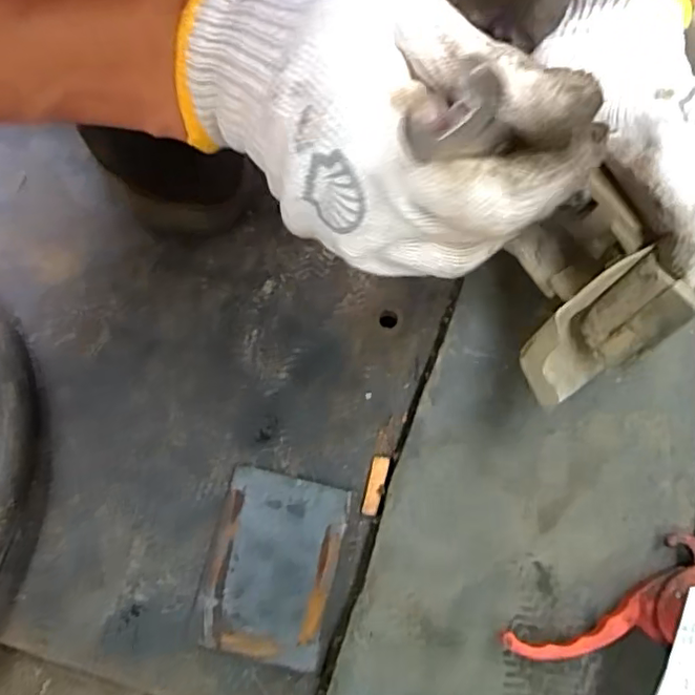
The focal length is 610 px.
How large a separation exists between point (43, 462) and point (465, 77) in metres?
0.319

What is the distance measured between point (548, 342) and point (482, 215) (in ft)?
0.381

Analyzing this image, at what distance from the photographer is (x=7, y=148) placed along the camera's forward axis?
0.436 m

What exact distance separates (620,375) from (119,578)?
0.315m

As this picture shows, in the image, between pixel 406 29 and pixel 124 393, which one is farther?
pixel 124 393

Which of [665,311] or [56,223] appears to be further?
[56,223]

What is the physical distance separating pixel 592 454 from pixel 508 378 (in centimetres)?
6.3

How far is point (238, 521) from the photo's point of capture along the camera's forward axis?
0.348 meters

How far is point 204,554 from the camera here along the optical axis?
0.348 meters

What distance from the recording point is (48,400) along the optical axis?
1.235ft

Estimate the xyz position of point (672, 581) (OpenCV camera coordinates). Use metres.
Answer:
(0.165, 0.119, 0.310)

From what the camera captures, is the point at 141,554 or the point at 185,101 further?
the point at 141,554

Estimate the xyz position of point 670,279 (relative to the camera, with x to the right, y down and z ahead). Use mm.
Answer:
(145, -30, 274)

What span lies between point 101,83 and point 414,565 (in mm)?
272

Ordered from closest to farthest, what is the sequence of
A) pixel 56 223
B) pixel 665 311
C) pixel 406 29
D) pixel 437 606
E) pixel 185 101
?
pixel 406 29, pixel 185 101, pixel 665 311, pixel 437 606, pixel 56 223

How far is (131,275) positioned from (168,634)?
221 mm

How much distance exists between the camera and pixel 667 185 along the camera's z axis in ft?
0.869

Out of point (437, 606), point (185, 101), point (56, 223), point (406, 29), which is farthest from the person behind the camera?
point (56, 223)

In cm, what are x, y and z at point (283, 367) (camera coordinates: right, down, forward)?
(-4.0, 1.3, 38.3)

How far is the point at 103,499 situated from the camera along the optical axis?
360 mm

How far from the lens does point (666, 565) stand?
32.8 cm

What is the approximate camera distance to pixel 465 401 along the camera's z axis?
35.8 cm

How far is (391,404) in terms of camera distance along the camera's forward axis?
37.5cm
